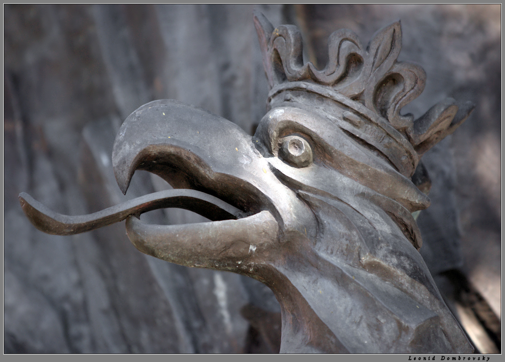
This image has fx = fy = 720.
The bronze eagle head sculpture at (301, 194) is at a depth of 69.3cm.
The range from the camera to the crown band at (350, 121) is 72.2cm.
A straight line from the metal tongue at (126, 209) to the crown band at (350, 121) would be 23.9cm long.
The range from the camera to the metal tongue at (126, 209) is 67.1cm.
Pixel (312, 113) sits 71.8cm from the camera.
